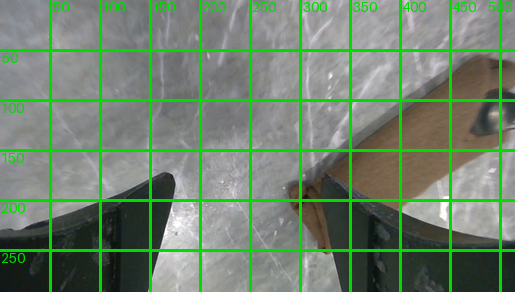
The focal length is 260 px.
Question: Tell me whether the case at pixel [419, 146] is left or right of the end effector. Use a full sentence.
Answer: Relative to my fingers, the case at pixel [419, 146] is on my right.

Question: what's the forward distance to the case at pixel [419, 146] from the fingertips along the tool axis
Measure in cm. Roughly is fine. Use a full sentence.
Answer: The along-axis distance from the fingertips to the case at pixel [419, 146] works out to 8 cm.

